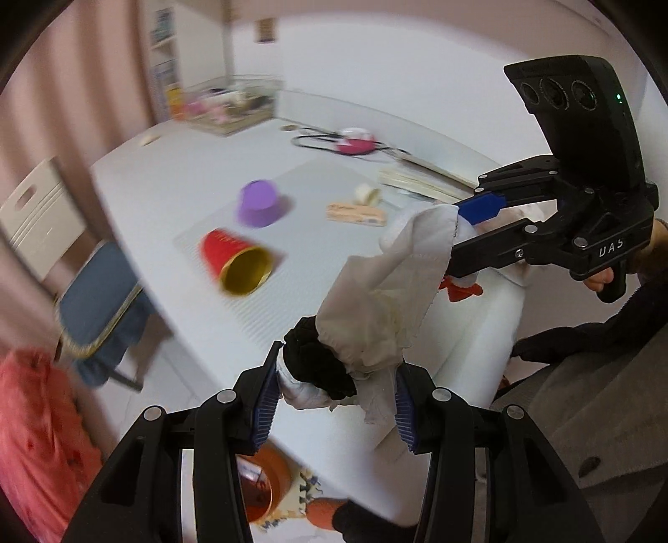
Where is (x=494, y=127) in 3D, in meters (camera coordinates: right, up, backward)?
(0.323, 0.319, -0.362)

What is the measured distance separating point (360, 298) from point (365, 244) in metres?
0.297

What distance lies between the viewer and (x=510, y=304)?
1.055 feet

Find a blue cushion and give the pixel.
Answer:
[96,305]

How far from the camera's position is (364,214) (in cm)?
38.5

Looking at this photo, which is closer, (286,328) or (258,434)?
(258,434)

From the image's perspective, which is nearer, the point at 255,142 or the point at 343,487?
the point at 343,487

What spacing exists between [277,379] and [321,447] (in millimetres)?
172

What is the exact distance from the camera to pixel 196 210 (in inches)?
15.95

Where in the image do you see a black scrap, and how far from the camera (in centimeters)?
(317, 364), 8.7 centimeters

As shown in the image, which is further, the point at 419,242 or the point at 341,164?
the point at 341,164

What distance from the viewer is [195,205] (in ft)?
1.353

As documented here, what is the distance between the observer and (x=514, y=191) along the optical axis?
5.35 inches

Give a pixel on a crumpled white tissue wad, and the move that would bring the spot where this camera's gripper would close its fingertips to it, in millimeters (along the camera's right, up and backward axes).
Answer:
[376,301], offset (15, 30, 48)

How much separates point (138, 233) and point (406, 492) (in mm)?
561

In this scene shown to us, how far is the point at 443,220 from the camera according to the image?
8.1cm

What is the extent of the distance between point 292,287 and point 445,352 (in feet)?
0.670

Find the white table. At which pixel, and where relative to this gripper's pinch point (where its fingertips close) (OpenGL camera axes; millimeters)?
(234,334), offset (-113, -20, -150)

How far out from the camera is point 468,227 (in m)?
0.122

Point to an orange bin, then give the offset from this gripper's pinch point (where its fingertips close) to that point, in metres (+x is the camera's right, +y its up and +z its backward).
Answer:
[259,489], offset (-0.230, -0.605, -0.478)

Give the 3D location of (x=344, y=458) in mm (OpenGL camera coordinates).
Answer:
(12, -167, -213)

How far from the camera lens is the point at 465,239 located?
0.120 metres
